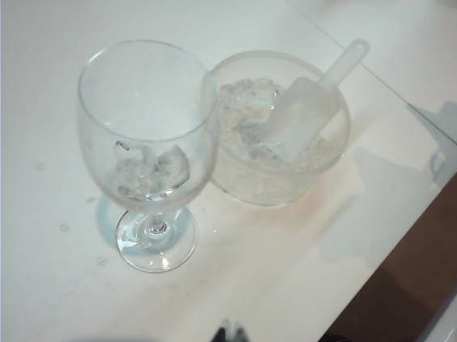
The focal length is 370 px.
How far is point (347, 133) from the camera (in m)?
0.369
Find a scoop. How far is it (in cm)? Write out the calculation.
Pixel: (308, 105)
Edge pixels: (297, 78), (337, 111)
Span in the image = √((337 - 297)² + (111 - 78)²) = 52 px
Real span ≈ 5.8 cm
Distance = focal length × real span / span in the image = 370 × 5.8 / 52 = 41.3 cm
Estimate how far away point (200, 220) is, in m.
0.367
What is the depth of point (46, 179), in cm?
35.1
